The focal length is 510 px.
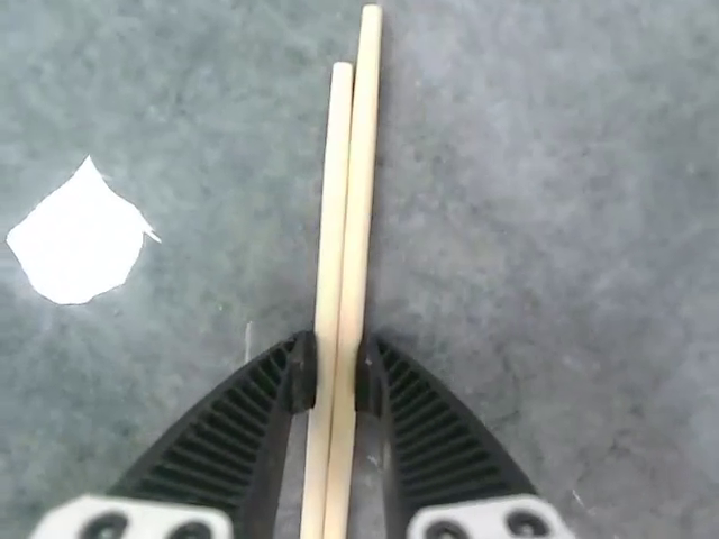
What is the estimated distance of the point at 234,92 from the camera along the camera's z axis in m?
0.115

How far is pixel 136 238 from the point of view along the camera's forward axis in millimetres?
119

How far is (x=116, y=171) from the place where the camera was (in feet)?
0.384

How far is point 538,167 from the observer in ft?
0.382

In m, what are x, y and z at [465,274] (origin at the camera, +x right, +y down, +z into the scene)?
(0.022, 0.001, 0.119)

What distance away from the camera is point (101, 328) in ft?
0.397

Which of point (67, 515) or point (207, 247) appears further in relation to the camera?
point (207, 247)

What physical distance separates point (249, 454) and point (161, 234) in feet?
0.187

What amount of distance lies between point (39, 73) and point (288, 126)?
5.7cm

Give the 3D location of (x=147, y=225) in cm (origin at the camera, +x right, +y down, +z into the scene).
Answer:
(-5.2, -1.0, 11.8)

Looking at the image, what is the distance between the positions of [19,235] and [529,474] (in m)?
0.135

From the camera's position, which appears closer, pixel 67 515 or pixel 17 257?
pixel 67 515

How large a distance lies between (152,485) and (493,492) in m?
0.056

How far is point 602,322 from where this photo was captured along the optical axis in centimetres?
12.1

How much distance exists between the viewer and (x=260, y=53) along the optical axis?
0.114 m

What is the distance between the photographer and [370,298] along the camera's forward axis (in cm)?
12.0

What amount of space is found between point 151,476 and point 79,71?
0.090 meters

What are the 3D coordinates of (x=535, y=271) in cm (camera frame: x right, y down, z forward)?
(3.9, 0.0, 11.9)

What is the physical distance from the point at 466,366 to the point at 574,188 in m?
0.049

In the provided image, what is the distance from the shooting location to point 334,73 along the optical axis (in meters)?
0.115
